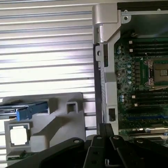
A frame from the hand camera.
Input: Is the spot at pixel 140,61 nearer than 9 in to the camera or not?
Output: Nope
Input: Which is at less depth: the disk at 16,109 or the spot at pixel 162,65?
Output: disk at 16,109
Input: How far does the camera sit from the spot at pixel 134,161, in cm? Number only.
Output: 7.1
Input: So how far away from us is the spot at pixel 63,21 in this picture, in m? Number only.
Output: 0.376
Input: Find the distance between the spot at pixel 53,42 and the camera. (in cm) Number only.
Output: 37.9
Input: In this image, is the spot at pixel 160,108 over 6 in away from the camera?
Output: Yep
